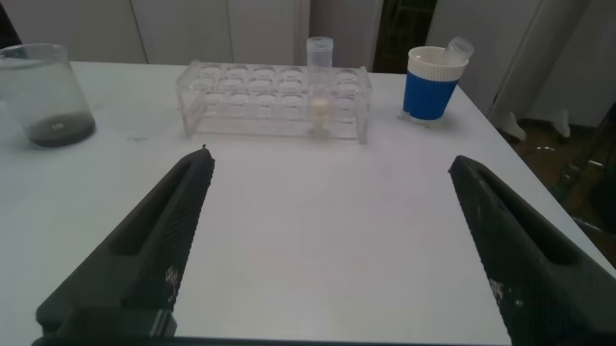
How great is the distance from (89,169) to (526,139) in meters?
2.018

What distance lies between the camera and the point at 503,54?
1.403 metres

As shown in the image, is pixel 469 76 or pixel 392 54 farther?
pixel 392 54

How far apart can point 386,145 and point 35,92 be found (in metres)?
0.416

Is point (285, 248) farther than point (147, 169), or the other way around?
point (147, 169)

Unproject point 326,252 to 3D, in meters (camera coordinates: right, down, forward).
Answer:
(0.019, 0.068, 0.280)

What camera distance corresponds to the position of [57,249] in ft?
0.894

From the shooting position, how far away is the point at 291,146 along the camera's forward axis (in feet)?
1.317

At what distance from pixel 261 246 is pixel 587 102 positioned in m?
2.211

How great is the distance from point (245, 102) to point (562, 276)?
36.0 cm

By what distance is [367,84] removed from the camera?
0.388 meters

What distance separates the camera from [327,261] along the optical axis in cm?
27.2

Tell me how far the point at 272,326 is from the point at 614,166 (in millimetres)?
1674

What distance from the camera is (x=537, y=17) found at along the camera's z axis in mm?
1280

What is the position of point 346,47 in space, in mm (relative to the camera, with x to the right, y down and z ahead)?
(160, -506, 1221)

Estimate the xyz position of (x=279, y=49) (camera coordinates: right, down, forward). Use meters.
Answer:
(-0.095, -0.459, 1.124)

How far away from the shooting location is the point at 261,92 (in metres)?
0.387

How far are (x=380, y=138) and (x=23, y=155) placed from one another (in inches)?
17.58

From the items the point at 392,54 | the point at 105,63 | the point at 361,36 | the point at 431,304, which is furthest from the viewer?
the point at 392,54

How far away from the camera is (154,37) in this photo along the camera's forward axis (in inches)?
52.60

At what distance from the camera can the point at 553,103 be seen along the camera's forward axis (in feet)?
5.812

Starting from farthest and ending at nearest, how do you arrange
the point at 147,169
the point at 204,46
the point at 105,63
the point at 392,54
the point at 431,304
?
the point at 392,54
the point at 204,46
the point at 105,63
the point at 147,169
the point at 431,304

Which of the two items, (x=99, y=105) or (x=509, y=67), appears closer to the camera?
(x=99, y=105)
